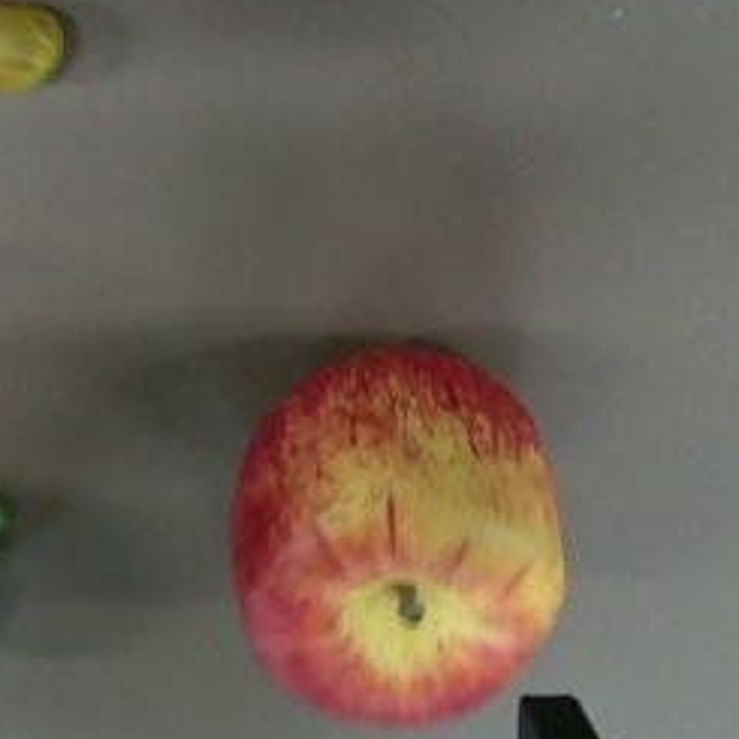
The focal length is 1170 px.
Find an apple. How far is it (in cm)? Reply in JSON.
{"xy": [396, 514], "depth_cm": 21.7}
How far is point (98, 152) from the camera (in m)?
0.25
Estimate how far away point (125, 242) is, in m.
0.26
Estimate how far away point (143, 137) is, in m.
0.25
